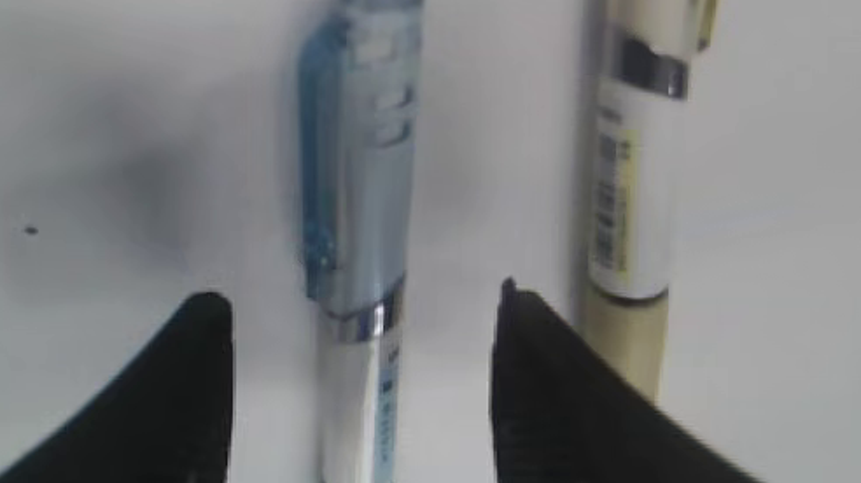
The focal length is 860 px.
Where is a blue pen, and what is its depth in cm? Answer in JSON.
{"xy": [359, 62], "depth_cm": 11.0}
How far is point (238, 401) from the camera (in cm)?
13.9
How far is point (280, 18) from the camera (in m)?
0.11
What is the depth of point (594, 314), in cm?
13.1
